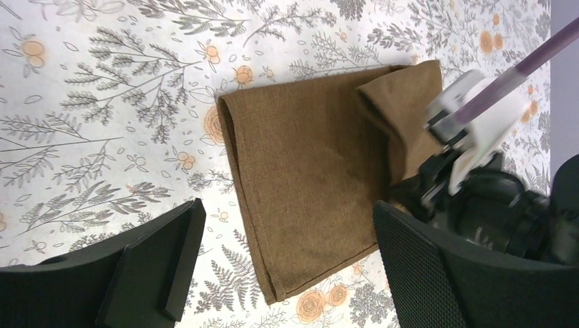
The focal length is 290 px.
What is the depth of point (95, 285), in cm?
6.8
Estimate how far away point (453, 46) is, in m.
0.470
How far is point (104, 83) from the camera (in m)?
0.247
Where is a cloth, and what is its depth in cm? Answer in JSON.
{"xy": [318, 158], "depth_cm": 34.8}
